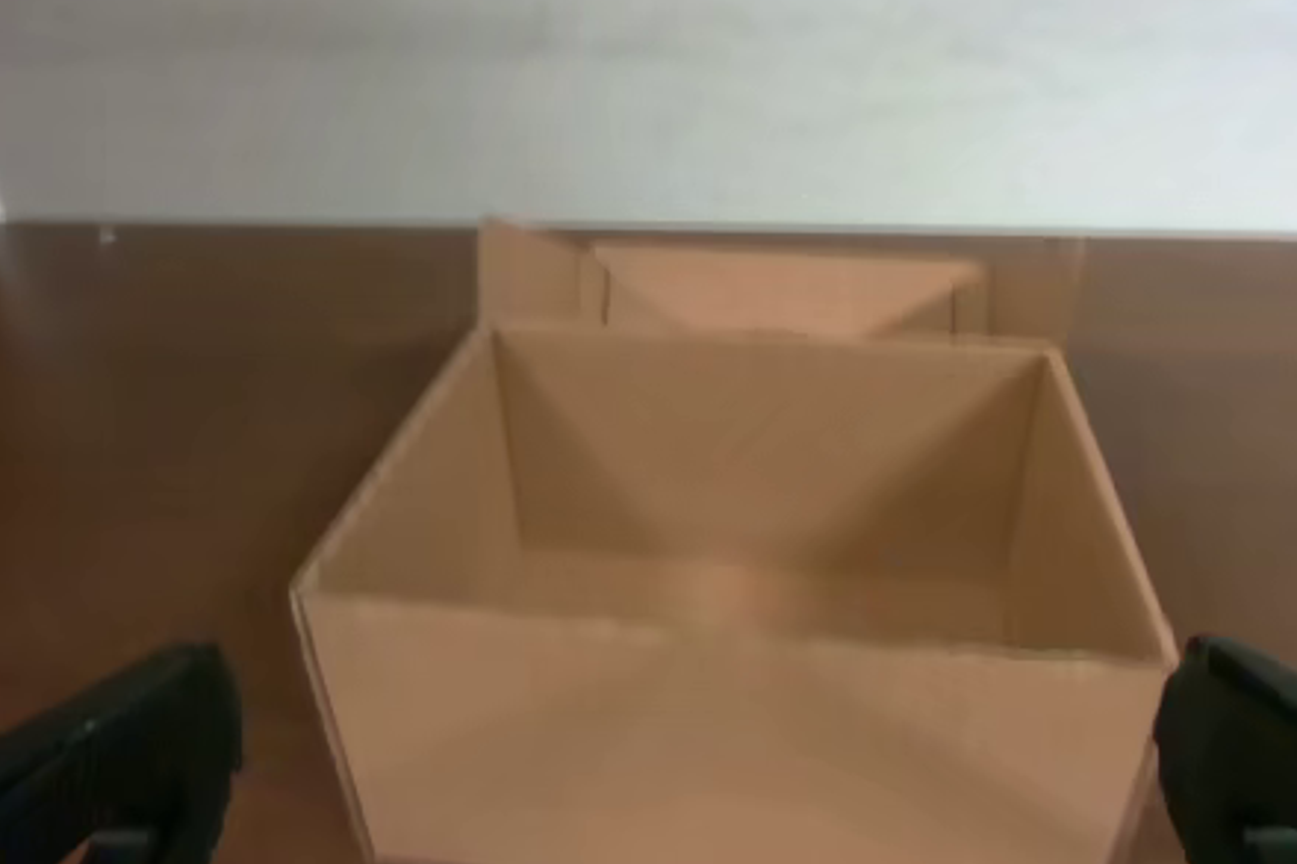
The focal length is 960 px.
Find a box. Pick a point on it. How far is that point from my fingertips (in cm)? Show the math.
Where the fingertips would meet: pixel (706, 684), depth ≈ 9.5 cm
Box: pixel (729, 611), depth ≈ 34.9 cm
Ahead = object depth − fingertip depth = 34.9 − 9.5 = 25.4 cm
Right of the fingertips ≈ 0.6 cm
Down from the fingertips ≈ 6.3 cm
Straight-line distance = √(ahead² + right² + down²) = √(25.4² + 0.6² + 6.3²) = 26.2 cm
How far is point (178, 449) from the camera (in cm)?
44.4
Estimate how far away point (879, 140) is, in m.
0.609
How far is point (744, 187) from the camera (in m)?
0.631
